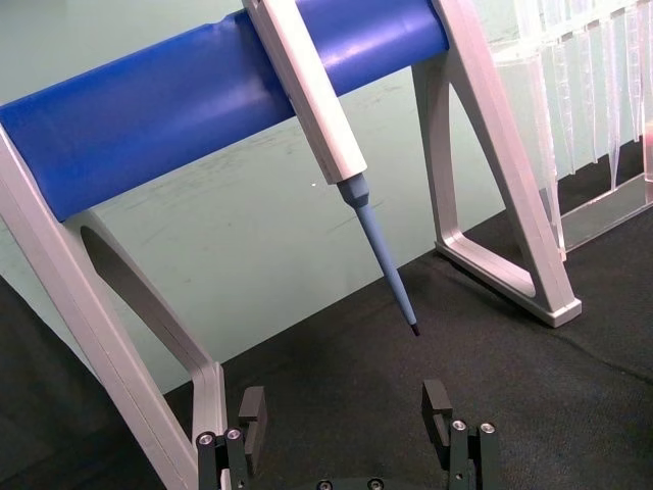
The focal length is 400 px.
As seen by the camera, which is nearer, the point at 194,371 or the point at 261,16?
the point at 261,16

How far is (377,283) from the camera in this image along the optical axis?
0.42 m

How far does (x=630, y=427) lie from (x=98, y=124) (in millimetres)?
340

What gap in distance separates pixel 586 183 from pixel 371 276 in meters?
0.39

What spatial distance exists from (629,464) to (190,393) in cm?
32.6

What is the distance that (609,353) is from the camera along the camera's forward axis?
0.26 metres

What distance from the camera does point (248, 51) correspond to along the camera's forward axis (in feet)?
0.78

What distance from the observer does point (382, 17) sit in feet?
0.81

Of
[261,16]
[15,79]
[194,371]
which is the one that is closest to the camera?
[261,16]

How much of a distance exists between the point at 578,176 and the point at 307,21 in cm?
37.5

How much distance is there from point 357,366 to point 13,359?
486 millimetres

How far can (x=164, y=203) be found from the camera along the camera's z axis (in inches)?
23.90

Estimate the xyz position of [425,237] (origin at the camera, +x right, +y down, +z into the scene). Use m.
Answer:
(0.189, -0.003, 0.780)

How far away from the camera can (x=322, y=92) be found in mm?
217

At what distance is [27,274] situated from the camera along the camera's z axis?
56.6cm

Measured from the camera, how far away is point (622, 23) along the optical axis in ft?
1.20

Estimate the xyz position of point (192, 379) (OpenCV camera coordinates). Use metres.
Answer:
(-0.126, 0.130, 0.371)

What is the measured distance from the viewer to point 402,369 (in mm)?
306

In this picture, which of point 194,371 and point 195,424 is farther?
point 194,371

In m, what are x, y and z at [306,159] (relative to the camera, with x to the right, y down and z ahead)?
(-0.035, -0.129, 0.658)

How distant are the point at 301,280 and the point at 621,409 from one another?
0.53 meters

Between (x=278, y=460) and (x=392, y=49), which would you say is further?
(x=278, y=460)

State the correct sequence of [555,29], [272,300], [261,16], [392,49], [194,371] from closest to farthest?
1. [261,16]
2. [392,49]
3. [555,29]
4. [194,371]
5. [272,300]
